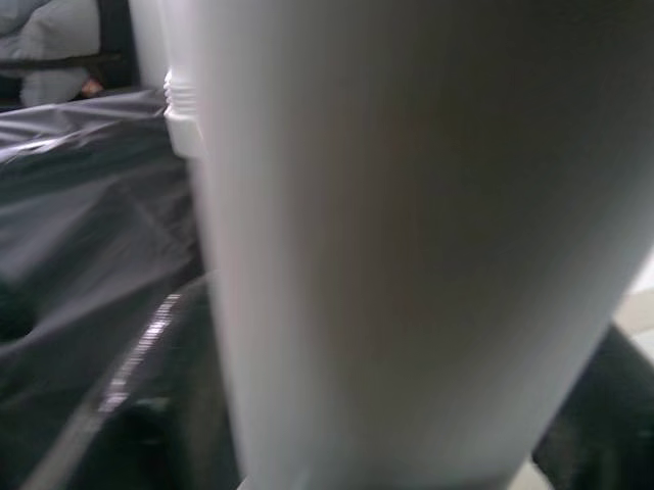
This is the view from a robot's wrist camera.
Question: How far away from the viewer does the white leg seen at x=410, y=235 sit?
Answer: 0.050 m

Question: Point x=187, y=295: how much farther than point x=609, y=145?
Answer: 0.033 m

Question: how much further back is point x=194, y=298 compared to point x=358, y=31
Answer: 0.032 m

Question: Would you say point x=372, y=244 sits under 0.08 m away from the camera? Yes or no?
Answer: yes

Question: Let me know the depth of point x=565, y=127.
Answer: 0.044 m

Question: What distance separates point x=412, y=295 from the camera?
Answer: 0.054 m

